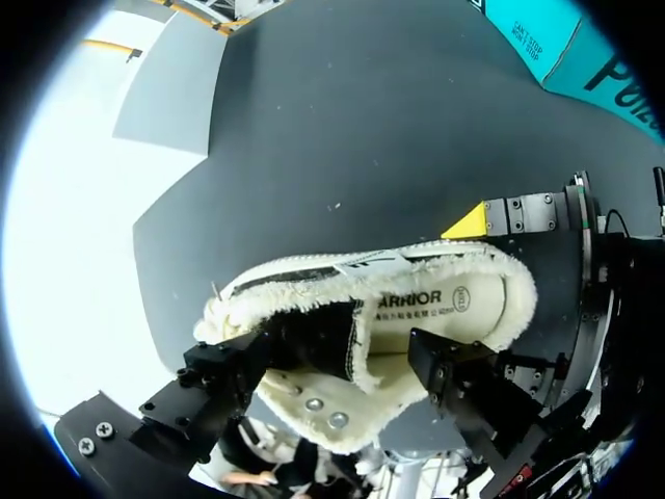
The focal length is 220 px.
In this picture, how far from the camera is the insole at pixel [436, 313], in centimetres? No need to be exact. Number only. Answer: 13
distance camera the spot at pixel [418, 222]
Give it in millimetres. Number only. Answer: 152
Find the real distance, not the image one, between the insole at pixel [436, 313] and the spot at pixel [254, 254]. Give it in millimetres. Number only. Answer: 172
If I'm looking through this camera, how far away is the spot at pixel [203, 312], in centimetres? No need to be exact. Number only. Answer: 26
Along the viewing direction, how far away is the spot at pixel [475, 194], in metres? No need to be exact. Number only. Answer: 0.13
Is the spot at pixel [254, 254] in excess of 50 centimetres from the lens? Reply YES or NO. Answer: NO
